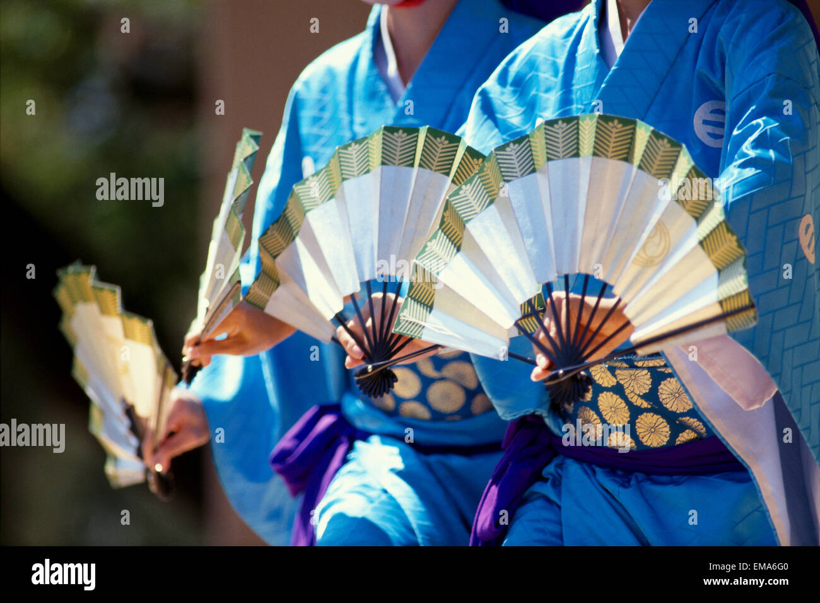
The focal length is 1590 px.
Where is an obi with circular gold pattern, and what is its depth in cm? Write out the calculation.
Location: (639, 403)
Endpoints: (562, 405), (710, 430)
Apparent span = √((710 − 562)² + (430 − 405)²) = 150 px
Physical span ≈ 21.5 cm
Depth = focal length × physical span ÷ apparent span = 1590 × 21.5 ÷ 150 = 227.9 cm
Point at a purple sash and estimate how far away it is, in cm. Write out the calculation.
Location: (546, 446)
Endpoints: (484, 488), (723, 446)
Apparent span = √((723 − 484)² + (488 − 446)²) = 243 px
Physical span ≈ 35.6 cm
Depth = focal length × physical span ÷ apparent span = 1590 × 35.6 ÷ 243 = 232.9 cm
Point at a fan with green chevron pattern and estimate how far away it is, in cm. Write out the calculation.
Location: (583, 240)
Endpoints: (415, 267), (730, 229)
Apparent span = √((730 − 415)² + (267 − 229)²) = 317 px
Physical span ≈ 41.8 cm
Depth = focal length × physical span ÷ apparent span = 1590 × 41.8 ÷ 317 = 209.7 cm
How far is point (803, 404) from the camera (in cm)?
217.1
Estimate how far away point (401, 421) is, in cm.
264.5
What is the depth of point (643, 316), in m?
2.064
